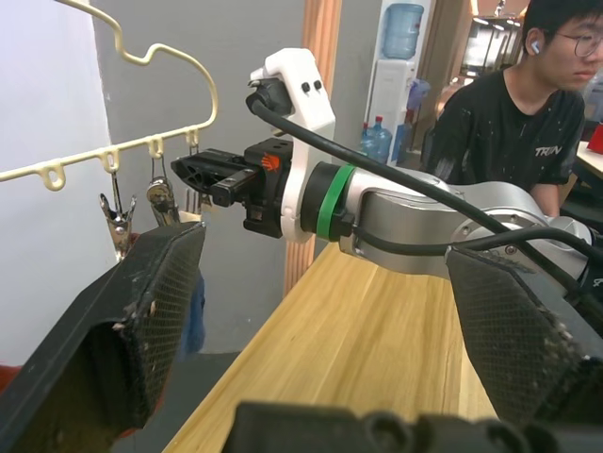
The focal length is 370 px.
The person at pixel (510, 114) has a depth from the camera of 93 centimeters.
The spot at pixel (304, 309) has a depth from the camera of 49 centimeters.
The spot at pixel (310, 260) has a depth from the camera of 60 centimeters.
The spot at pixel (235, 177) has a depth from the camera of 24 centimeters.
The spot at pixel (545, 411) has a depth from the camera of 7 centimeters.
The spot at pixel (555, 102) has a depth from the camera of 93 centimeters.
